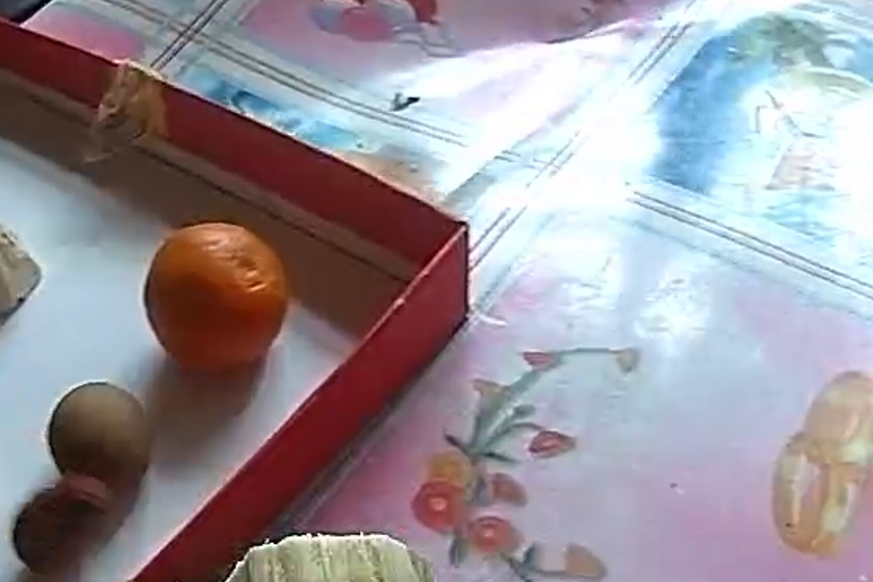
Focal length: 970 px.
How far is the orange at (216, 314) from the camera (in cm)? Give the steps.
True size ≈ 3.4 cm
Opposite edges: (216, 222), (216, 370)
Apparent size = 370 - 222 = 148 px
Depth = focal length × true size / apparent size = 970 × 3.4 / 148 = 22.3 cm
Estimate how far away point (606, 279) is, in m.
0.244
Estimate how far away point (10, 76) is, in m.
0.335
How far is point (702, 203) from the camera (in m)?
0.257
